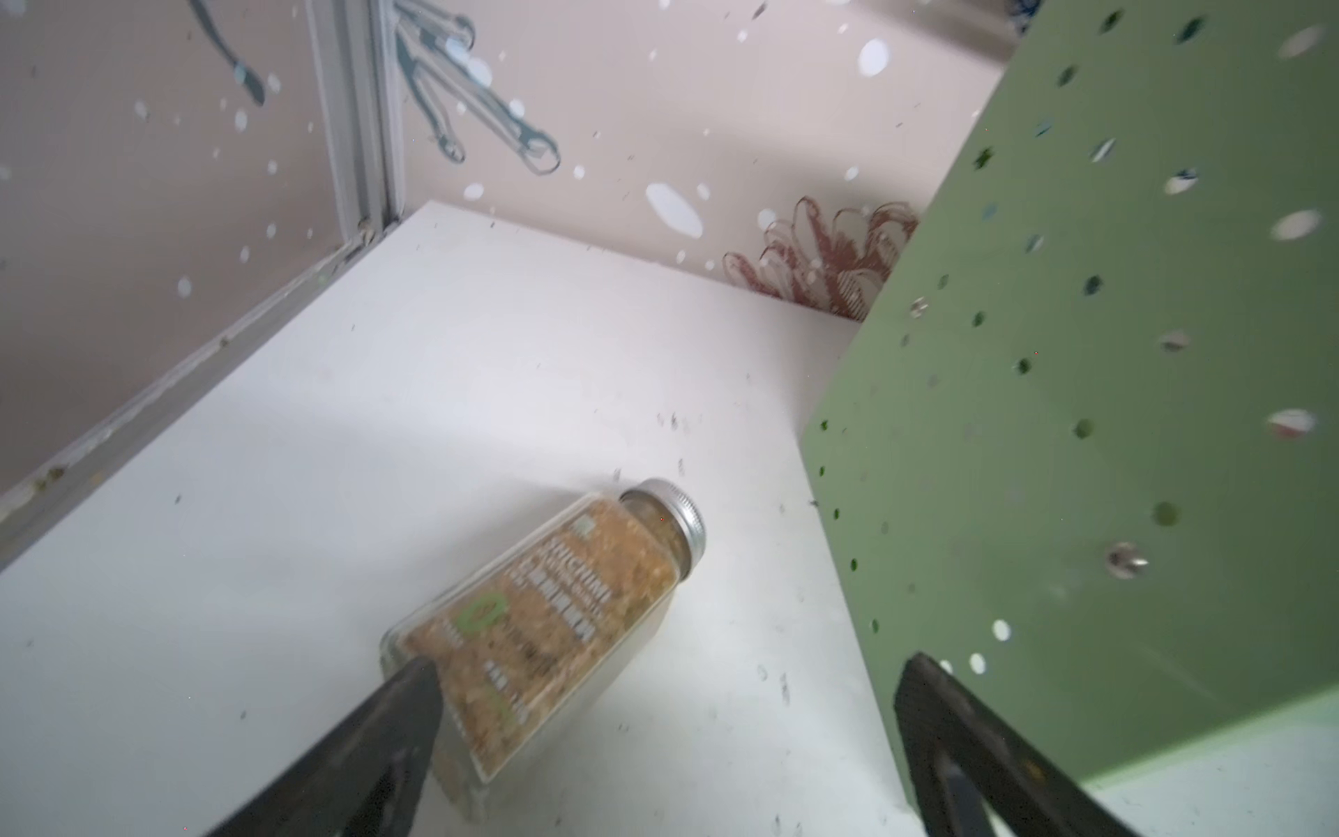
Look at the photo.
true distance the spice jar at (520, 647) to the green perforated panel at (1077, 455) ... 0.176 meters
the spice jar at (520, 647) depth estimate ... 0.137 meters
